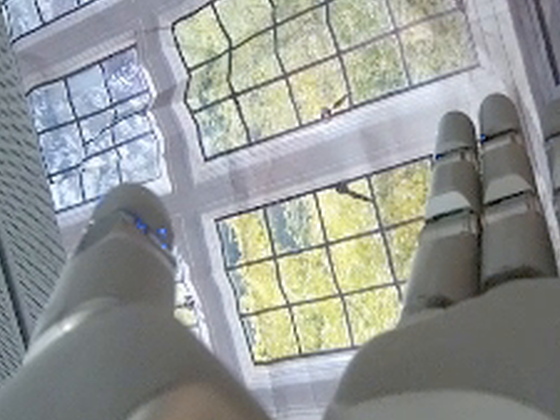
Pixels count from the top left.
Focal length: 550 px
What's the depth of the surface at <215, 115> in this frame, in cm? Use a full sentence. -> The surface at <215, 115> lies at roughly 67.9 centimetres from the camera.
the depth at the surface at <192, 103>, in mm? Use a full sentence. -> Along the camera's viewing axis, the surface at <192, 103> is 697 millimetres out.
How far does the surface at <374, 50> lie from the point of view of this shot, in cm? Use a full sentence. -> The surface at <374, 50> has a depth from the camera of 54.7 centimetres.
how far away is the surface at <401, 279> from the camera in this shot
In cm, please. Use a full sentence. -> In camera coordinates, the surface at <401, 279> has a depth of 57.0 centimetres.
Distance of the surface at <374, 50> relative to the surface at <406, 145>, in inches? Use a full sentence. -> The straight-line distance between the surface at <406, 145> and the surface at <374, 50> is 3.7 inches.
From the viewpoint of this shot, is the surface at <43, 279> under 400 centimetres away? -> yep
